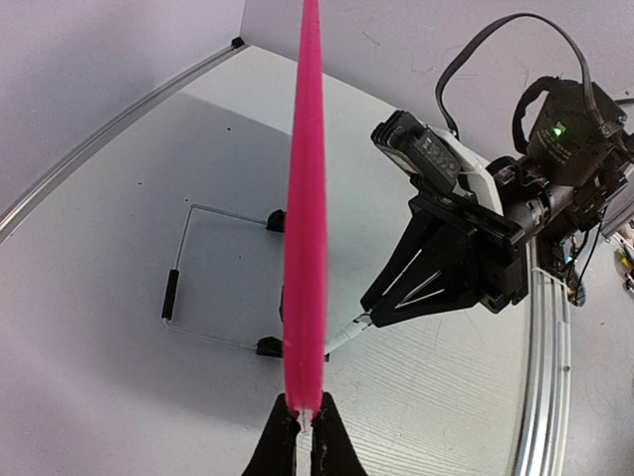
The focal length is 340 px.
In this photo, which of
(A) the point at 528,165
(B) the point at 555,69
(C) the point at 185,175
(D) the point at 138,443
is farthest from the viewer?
(B) the point at 555,69

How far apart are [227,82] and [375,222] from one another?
0.384 meters

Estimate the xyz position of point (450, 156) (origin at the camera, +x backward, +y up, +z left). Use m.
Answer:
(-0.182, 0.047, -0.077)

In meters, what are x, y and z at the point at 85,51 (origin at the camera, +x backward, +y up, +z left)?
(-0.346, 0.260, 0.323)

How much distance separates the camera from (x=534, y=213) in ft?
0.696

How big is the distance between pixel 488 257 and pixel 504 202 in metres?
0.045

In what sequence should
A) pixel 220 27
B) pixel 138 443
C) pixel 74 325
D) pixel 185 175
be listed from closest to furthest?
pixel 138 443 → pixel 74 325 → pixel 185 175 → pixel 220 27

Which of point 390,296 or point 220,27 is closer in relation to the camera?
point 390,296

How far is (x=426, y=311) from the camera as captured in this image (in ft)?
0.745

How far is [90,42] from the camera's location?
0.345 meters

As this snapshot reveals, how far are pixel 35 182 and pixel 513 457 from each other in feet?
2.473

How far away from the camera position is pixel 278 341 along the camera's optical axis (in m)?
0.333

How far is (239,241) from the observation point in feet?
1.311

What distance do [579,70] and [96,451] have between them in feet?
3.085

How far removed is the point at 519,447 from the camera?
33.3 cm

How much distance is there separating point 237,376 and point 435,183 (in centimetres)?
25.8

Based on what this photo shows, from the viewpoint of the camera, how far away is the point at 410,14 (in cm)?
55.1

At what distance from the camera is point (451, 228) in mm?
210

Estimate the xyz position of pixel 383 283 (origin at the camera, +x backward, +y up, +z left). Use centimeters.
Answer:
(-22.8, -3.1, -4.6)

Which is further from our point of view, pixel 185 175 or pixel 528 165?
pixel 185 175

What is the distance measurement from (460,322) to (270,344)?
256mm

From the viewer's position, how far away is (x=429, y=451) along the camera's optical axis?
31.3 centimetres

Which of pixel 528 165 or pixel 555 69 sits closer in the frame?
pixel 528 165
